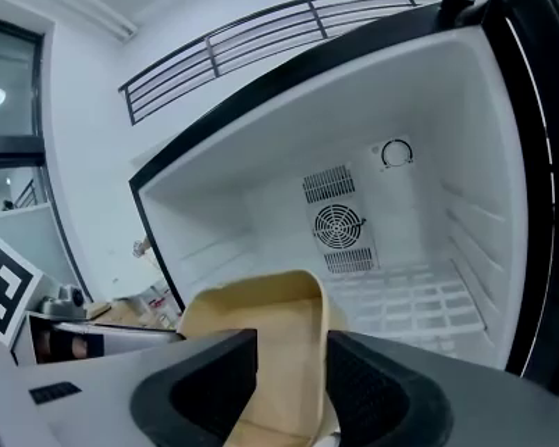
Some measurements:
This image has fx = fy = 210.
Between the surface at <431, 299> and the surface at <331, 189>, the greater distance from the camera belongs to the surface at <331, 189>.
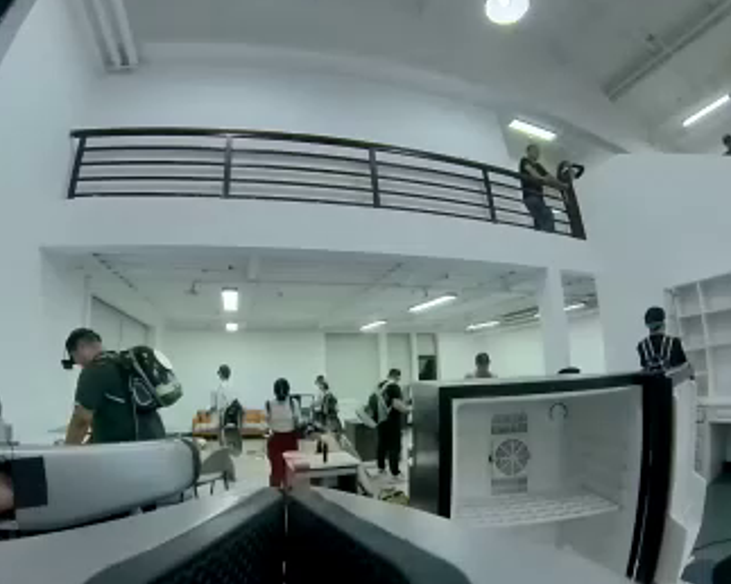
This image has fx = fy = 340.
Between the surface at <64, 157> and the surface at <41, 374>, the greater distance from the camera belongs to the surface at <64, 157>.
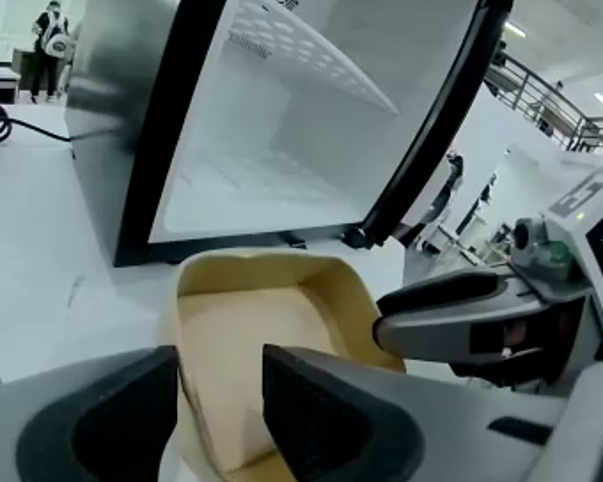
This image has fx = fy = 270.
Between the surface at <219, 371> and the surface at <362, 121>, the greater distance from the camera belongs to the surface at <362, 121>.
